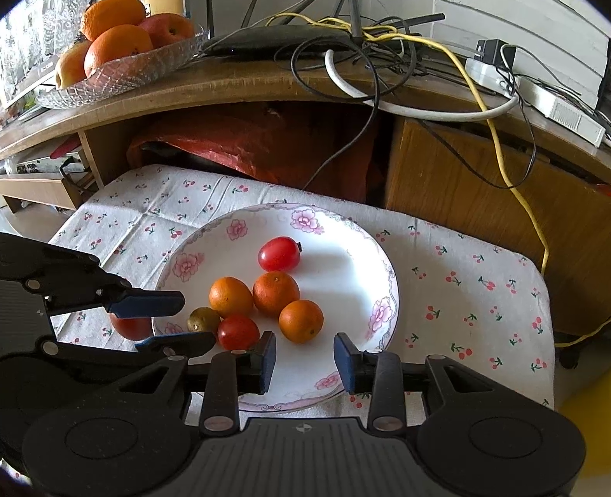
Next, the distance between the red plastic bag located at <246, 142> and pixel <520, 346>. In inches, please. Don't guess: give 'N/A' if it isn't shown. 14.4 in.
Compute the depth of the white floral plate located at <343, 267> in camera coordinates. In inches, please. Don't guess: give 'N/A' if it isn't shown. 9.5 in.
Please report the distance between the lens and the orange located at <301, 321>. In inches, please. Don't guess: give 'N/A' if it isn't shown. 7.3 in.
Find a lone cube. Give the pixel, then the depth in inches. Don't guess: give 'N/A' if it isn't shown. N/A
